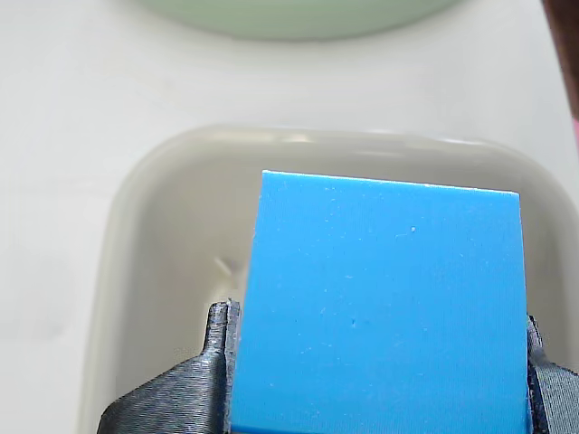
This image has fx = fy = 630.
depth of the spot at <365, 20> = 40.4 centimetres
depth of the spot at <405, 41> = 39.5 centimetres
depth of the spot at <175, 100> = 37.7 centimetres
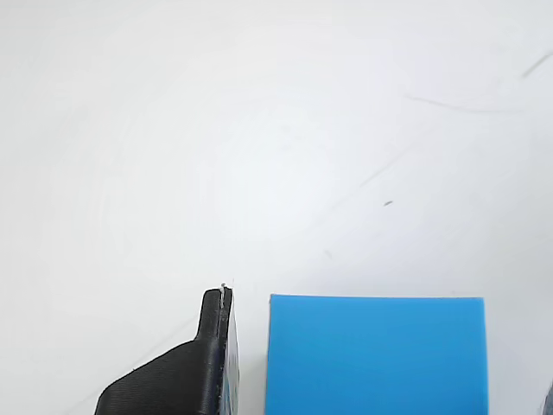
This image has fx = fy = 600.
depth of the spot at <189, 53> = 20.7 centimetres
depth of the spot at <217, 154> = 18.6 centimetres
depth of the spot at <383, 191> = 18.0 centimetres
